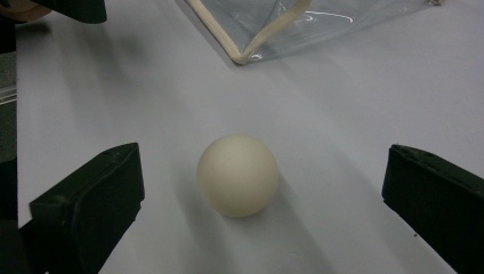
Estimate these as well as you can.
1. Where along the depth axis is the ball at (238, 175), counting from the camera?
It's 4.2 inches away.
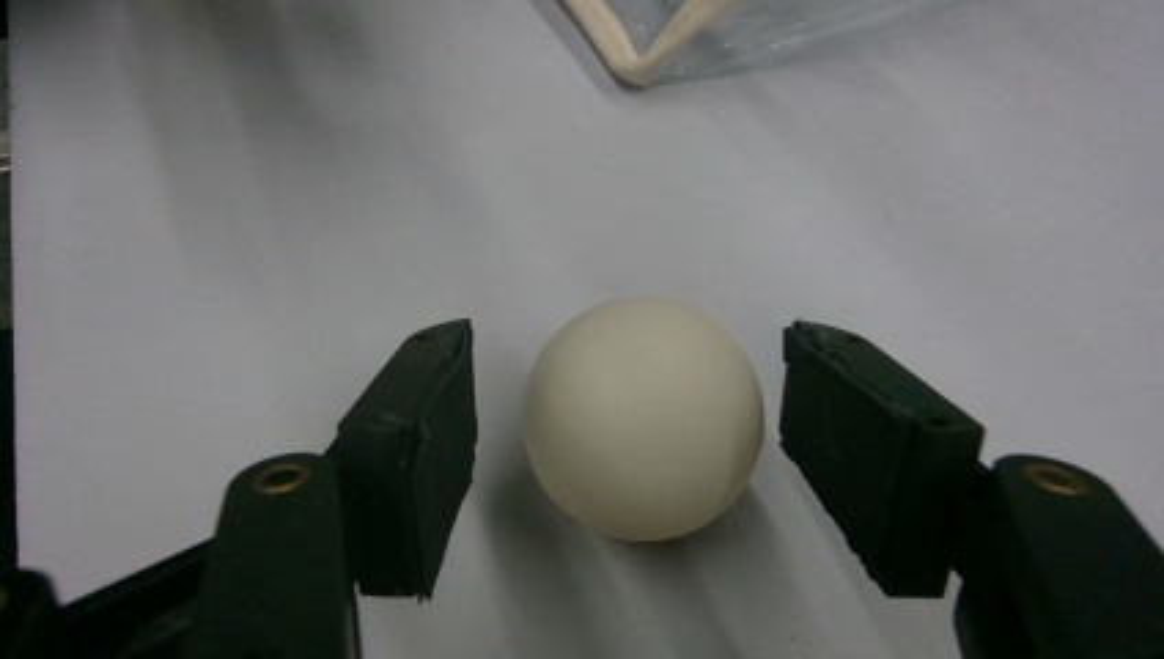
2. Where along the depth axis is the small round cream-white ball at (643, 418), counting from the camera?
It's 3.3 inches away.
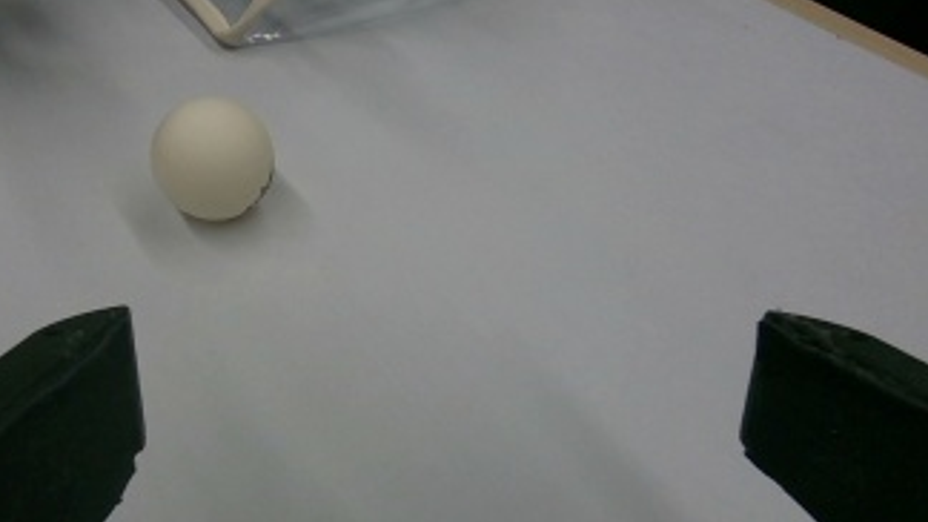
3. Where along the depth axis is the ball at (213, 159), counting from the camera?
It's 7.6 inches away.
